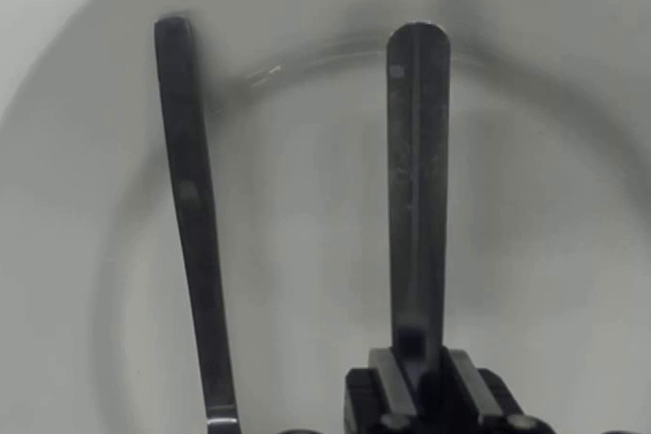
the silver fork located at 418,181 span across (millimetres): 14
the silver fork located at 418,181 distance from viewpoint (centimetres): 16.3
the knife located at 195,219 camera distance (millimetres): 185
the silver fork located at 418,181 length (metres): 0.089
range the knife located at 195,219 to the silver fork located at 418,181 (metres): 0.063
